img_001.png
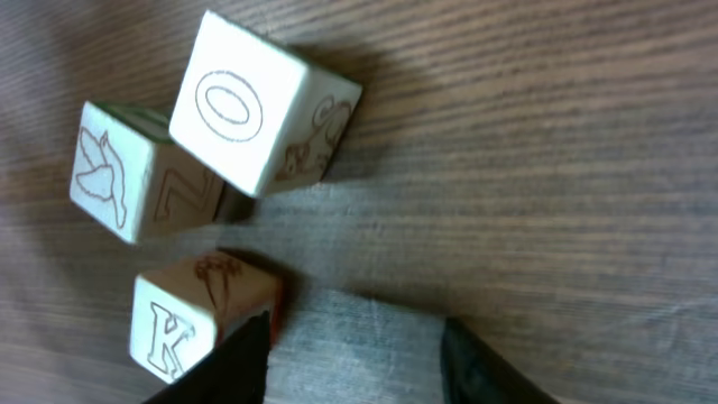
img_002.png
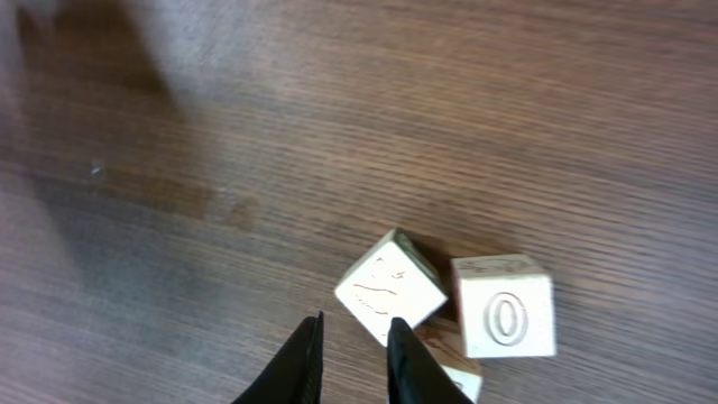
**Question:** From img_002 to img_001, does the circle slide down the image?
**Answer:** no

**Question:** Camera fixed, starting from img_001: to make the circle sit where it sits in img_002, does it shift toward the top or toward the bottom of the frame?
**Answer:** toward the bottom

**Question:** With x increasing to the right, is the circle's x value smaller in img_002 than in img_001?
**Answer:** no

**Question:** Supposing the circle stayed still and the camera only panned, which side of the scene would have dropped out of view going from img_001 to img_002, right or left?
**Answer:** right

